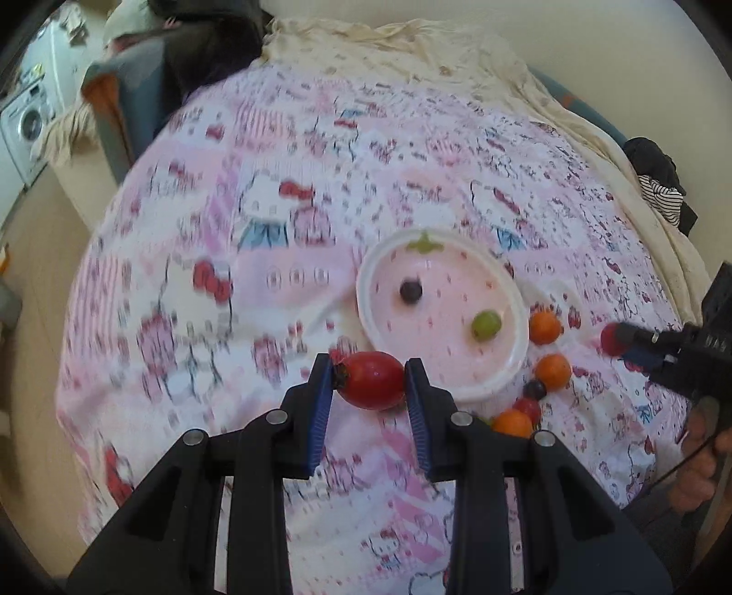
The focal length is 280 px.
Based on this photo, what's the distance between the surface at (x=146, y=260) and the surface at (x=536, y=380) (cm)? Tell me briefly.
Around 42.0 centimeters, point to point.
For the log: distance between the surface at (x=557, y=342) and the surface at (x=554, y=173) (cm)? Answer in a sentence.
It comes to 46.9 centimeters.
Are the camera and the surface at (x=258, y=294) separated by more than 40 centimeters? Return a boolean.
False
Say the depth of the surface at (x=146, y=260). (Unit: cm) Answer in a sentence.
Its depth is about 20.9 centimeters.
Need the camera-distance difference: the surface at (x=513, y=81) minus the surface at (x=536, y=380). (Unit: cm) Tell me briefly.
63.3 centimeters behind.
